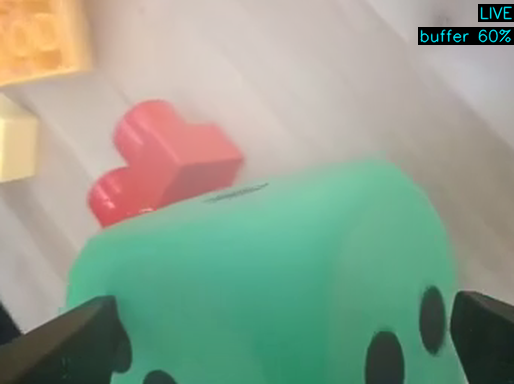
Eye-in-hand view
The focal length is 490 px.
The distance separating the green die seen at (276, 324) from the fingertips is 23 millimetres.
